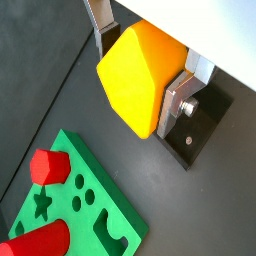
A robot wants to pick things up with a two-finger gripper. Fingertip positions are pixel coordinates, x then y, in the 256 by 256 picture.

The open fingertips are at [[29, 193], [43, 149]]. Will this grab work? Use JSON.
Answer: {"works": false, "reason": "slips"}

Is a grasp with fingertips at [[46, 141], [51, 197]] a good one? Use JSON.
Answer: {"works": true}

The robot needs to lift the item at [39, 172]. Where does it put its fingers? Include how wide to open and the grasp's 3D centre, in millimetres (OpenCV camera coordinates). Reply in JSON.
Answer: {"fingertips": [[52, 191], [54, 142]], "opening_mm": 70, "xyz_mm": [-140, 55, 304]}

